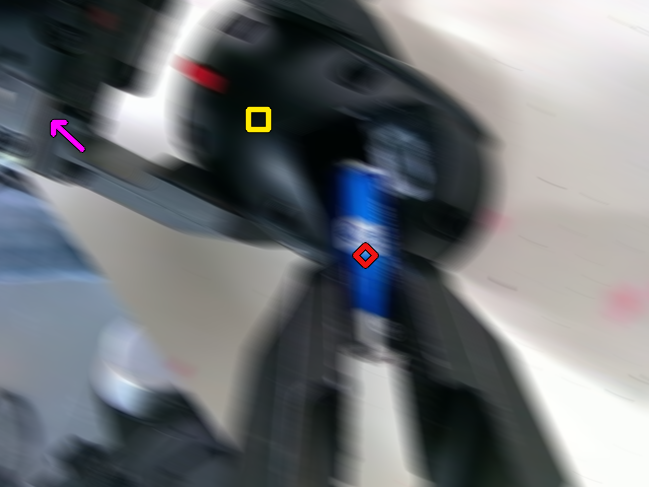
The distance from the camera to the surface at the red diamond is 0.09 m.
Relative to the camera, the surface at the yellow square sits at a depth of 0.10 m.
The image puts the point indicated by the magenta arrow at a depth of 0.10 m.
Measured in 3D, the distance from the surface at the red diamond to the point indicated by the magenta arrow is 0.08 m.
